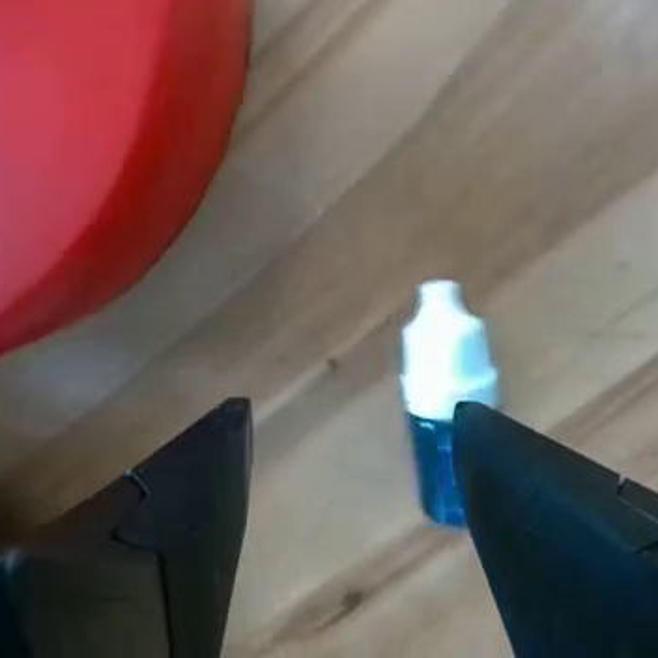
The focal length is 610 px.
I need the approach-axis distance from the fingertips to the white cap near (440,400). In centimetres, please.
2 cm

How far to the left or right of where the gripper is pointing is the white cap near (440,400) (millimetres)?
right: 18 mm

